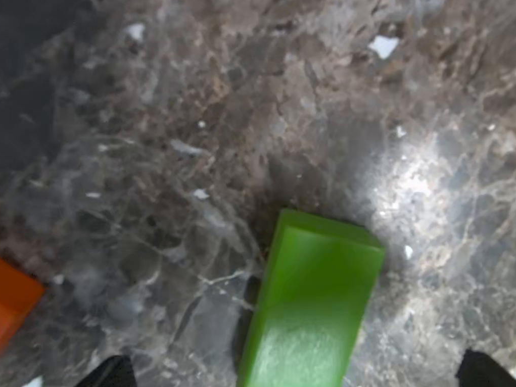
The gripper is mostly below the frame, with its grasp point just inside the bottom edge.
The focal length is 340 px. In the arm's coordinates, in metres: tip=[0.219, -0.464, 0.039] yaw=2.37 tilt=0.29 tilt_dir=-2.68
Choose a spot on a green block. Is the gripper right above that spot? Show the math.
Green block: at (311, 327)
Spot straight below the gripper: (290, 358)
Offset right in the picture ≈ 0.006 m
Offset up in the picture ≈ 0.010 m
Picture right, in the arm's axes = (cos(yaw), sin(yaw)) = (cos(2.37), sin(2.37)) = (-0.717, 0.697)
Picture up, in the arm's axes = (-sin(yaw), cos(yaw)) = (-0.697, -0.717)
Move = offset right × picture right + offset up × picture up = 0.006 × (-0.717, 0.697) + 0.010 × (-0.697, -0.717) = (-0.011, -0.003) m
Goal = tip + move = (0.219, -0.464) + (-0.011, -0.003) = (0.208, -0.467) m
Length of the move = √((-0.011)² + (-0.003)²) = 0.011 m
Lined up (within 0.02 m)? 0.011 < 0.02, so yes
